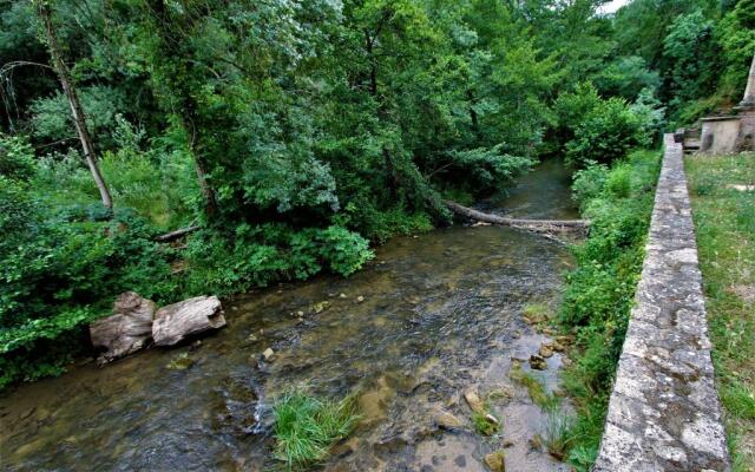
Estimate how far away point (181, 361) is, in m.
4.199
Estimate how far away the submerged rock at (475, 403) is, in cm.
319.9
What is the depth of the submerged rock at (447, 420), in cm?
305.1
